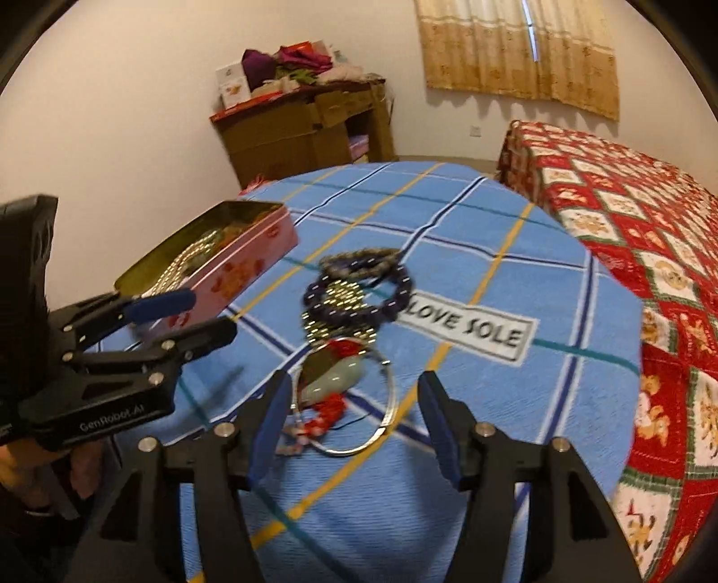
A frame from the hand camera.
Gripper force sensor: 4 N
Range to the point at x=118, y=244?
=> 0.842 m
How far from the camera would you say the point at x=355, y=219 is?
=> 0.296 m
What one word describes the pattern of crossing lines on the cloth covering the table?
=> Plaid
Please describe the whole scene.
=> Several pieces of beaded jewellery and a metal ring lie on a cloth-covered table, with an open tin holding more beads beside them. Black gripper jaws reach in from the bottom, and another gripper is on the left. Behind the table are a bed, a curtained window and a cabinet piled with belongings.
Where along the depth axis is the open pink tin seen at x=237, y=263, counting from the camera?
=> 0.238 m
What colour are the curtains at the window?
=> Beige or pale yellow
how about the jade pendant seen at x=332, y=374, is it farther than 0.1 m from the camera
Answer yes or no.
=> yes
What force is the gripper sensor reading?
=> 4 N
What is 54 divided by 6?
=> 9
